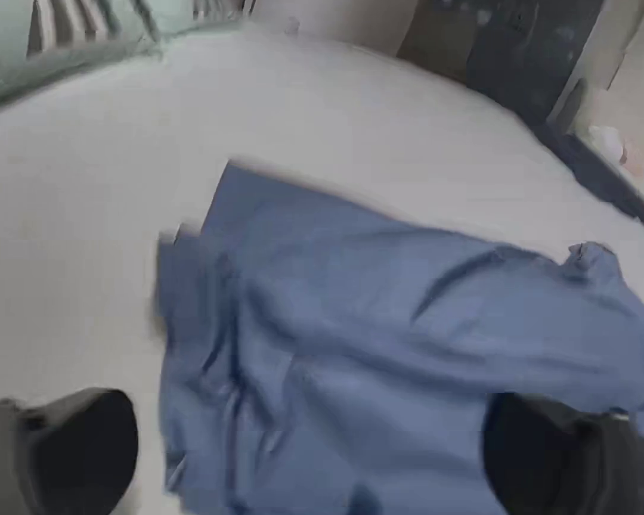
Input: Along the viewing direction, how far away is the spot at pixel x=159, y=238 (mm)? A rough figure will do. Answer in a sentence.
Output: The estimated depth of the spot at pixel x=159, y=238 from the camera is 228 mm.
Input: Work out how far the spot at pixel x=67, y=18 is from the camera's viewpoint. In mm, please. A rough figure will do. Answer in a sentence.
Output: From the lens, the spot at pixel x=67, y=18 is about 311 mm away.
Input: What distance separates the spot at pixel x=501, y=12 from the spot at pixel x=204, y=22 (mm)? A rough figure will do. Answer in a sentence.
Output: The direct distance between the spot at pixel x=501, y=12 and the spot at pixel x=204, y=22 works out to 2508 mm.
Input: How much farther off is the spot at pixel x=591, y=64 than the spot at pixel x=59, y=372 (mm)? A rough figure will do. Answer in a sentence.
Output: The depth offset of the spot at pixel x=591, y=64 relative to the spot at pixel x=59, y=372 is 1891 mm.
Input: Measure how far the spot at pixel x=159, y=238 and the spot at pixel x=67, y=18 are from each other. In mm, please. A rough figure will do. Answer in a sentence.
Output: The estimated distance from the spot at pixel x=67, y=18 to the spot at pixel x=159, y=238 is 417 mm.
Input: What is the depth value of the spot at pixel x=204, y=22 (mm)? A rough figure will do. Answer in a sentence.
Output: The spot at pixel x=204, y=22 lies at roughly 713 mm from the camera.
